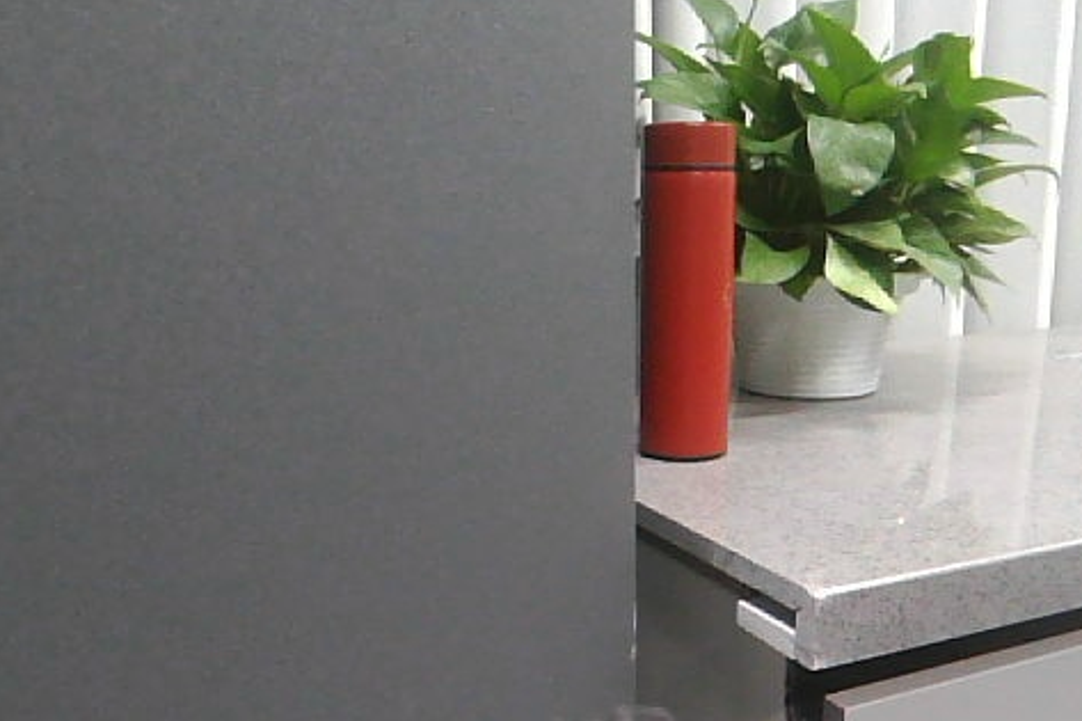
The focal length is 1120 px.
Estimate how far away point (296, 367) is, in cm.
37.8
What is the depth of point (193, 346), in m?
0.357
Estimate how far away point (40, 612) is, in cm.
35.1
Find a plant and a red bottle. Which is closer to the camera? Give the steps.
Plant: pixel (865, 163), depth: about 87.6 cm
Red bottle: pixel (687, 225), depth: about 74.9 cm
Depths: 74.9 < 87.6
Closer to the camera: red bottle
